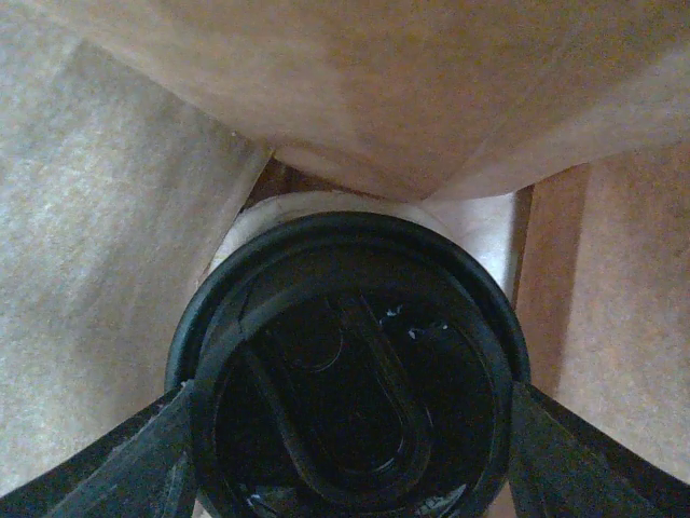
The distance between the lens and the lidded cup @ (323, 324) is 3.9 inches.
The photo places the spot at pixel (384, 391) at a depth of 4.0 inches.
In this image, the depth of the spot at pixel (223, 420) is roughly 3.8 inches.
The depth of the spot at pixel (349, 390) is 4.0 inches.
Measured point to point, the spot at pixel (353, 393) and the spot at pixel (150, 437) are 1.8 inches apart.
The spot at pixel (257, 253) sits 4.0 inches from the camera.
The distance between the lens and the spot at pixel (353, 393) is 4.0 inches.
Along the camera's viewing axis, the spot at pixel (207, 454) is 3.7 inches out.
